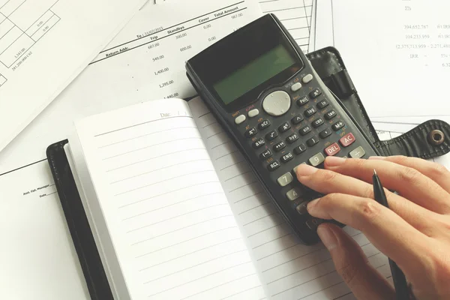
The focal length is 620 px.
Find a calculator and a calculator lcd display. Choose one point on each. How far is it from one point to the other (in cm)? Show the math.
Calculator: pixel (276, 112), depth ≈ 44.6 cm
Calculator lcd display: pixel (253, 73), depth ≈ 45.6 cm
Gap across the image ≈ 3.3 cm
Depth gap = 45.6 - 44.6 = 1.0 cm
Total distance = √(gap across the image² + depth gap²) = √(3.3² + 1.0²) = 3.4 cm
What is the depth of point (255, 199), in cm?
44.9
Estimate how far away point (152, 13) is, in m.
0.497
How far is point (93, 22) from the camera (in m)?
0.487
